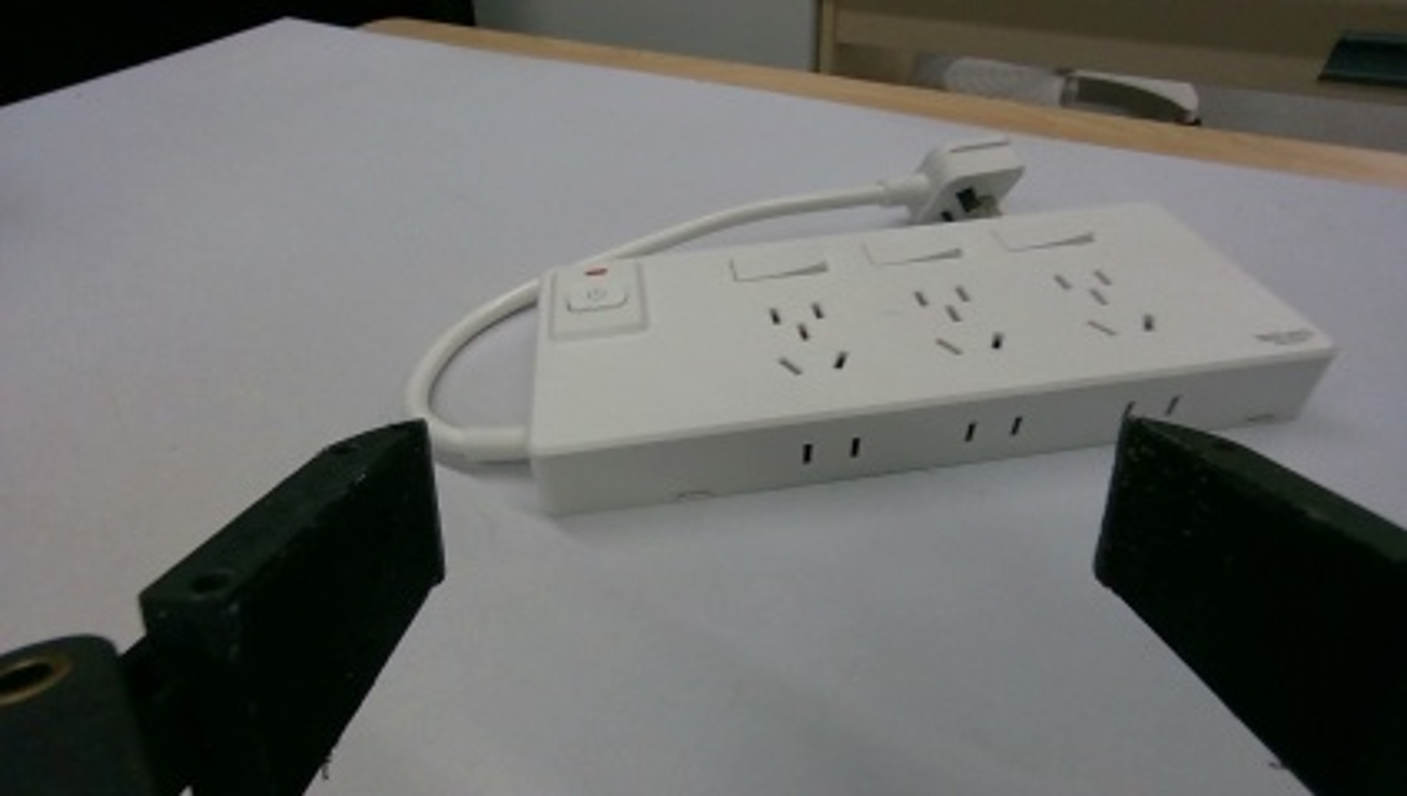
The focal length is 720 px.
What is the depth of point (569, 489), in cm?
18.6
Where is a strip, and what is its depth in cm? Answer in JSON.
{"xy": [930, 356], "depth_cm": 19.4}
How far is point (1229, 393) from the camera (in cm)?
19.3
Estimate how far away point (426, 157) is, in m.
0.372
